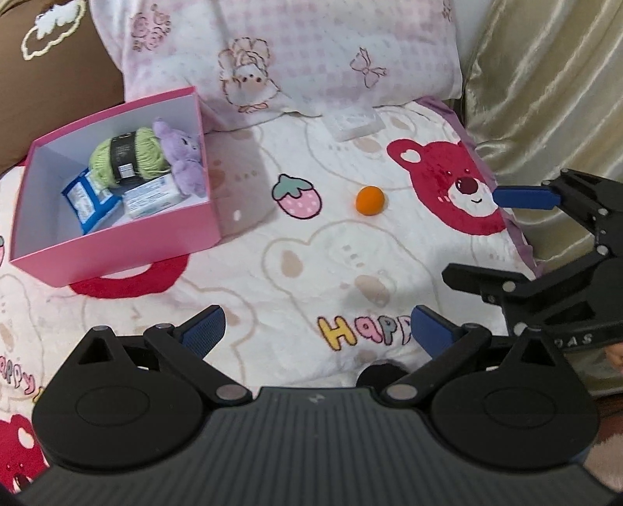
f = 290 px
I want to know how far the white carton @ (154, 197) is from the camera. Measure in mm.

358mm

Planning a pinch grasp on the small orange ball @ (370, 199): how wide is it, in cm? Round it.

4cm

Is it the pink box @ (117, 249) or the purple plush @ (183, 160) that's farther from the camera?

The purple plush

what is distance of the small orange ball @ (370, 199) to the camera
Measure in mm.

397mm

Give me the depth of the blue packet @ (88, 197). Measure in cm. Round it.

34cm

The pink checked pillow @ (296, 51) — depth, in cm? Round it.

40cm

